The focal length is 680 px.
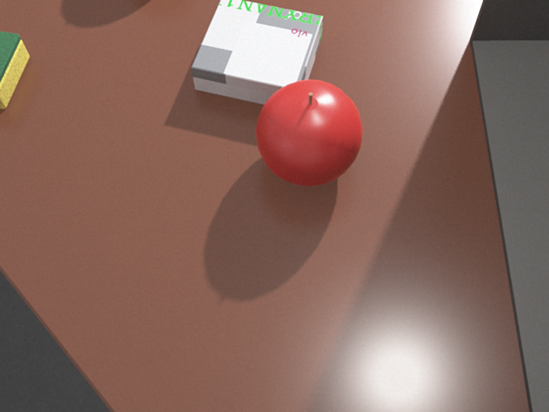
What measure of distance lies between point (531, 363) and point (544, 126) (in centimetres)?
18.5

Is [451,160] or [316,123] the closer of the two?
[316,123]

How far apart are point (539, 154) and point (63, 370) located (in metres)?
1.09

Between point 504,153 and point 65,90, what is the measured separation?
34.4 cm

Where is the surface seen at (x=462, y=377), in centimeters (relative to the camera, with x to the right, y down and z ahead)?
(11.9, 10.8, 43.1)

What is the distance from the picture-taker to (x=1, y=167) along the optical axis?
513mm

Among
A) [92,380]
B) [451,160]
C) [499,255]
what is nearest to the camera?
[92,380]

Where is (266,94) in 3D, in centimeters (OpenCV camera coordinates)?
(-0.6, -8.6, 52.3)

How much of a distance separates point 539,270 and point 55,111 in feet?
1.24

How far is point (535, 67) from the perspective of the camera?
0.54m

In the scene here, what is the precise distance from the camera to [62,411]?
4.249ft

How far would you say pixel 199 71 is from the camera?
521mm

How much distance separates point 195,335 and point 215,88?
7.79 inches

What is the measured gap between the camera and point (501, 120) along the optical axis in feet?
1.70

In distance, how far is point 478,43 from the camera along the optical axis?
55.3 cm

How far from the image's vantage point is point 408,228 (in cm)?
48.2

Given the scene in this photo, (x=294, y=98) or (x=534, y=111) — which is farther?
(x=534, y=111)

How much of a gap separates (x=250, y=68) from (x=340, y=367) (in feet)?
0.76

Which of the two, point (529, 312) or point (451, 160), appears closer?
point (529, 312)

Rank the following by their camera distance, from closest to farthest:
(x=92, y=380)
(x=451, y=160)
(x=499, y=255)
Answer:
(x=92, y=380) → (x=499, y=255) → (x=451, y=160)

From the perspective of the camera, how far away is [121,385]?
433 mm

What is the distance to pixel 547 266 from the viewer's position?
459mm

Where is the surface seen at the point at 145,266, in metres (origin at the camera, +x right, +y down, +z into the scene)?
(-0.090, 0.042, 0.472)
